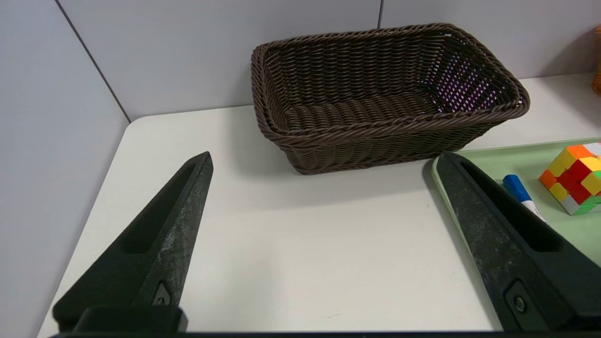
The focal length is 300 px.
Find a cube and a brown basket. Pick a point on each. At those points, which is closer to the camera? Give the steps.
Cube: pixel (570, 179), depth ≈ 32.6 cm
Brown basket: pixel (378, 96), depth ≈ 47.7 cm
Depths: 32.6 < 47.7
Closer: cube
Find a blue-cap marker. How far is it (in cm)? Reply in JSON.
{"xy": [512, 183], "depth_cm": 34.8}
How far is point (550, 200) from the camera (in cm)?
34.8
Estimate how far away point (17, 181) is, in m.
0.286
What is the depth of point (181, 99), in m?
0.479
